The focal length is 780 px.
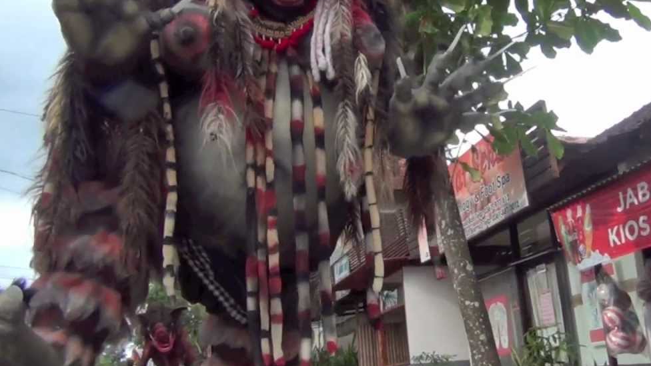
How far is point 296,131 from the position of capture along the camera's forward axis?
6.15 feet

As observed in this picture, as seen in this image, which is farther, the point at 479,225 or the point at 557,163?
the point at 479,225

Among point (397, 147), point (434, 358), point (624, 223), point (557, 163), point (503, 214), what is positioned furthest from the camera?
point (434, 358)

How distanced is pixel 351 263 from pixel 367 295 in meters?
1.56

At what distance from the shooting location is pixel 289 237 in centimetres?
188

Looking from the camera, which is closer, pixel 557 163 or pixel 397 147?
pixel 397 147

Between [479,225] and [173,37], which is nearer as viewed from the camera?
[173,37]

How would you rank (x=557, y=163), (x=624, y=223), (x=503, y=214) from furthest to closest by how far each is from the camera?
(x=503, y=214) → (x=557, y=163) → (x=624, y=223)

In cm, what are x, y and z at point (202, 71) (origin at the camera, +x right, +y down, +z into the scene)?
(-29, -26, 185)

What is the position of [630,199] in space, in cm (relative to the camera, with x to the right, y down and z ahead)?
(202, 11, 509)

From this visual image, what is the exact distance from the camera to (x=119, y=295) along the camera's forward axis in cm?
180

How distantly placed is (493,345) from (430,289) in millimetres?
3880

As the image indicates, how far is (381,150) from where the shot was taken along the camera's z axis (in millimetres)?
2004

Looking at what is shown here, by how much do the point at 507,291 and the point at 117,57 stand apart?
25.4 feet

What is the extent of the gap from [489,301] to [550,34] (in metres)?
6.14

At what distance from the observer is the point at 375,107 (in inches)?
77.4

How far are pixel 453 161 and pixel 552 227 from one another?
3.10m

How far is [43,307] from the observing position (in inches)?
67.7

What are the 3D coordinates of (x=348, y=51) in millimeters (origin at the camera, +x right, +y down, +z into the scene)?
(56, -320, 1894)

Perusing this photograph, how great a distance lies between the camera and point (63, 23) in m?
1.65

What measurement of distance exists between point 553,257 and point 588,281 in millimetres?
888

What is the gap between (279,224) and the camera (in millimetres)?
1868

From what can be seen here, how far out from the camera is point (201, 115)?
1.81m
